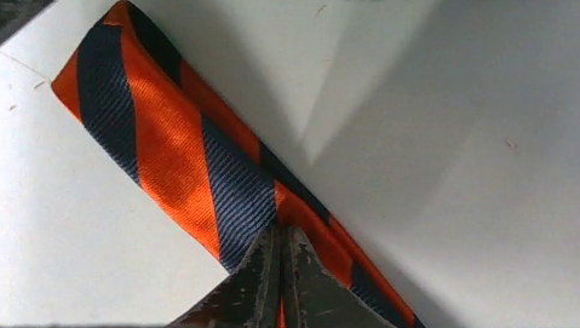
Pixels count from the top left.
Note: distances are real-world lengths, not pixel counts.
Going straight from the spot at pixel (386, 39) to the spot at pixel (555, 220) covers 6 cm.
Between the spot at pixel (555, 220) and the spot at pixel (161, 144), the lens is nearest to the spot at pixel (555, 220).
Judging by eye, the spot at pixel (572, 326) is 12 cm from the camera.
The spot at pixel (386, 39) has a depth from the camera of 13 cm.
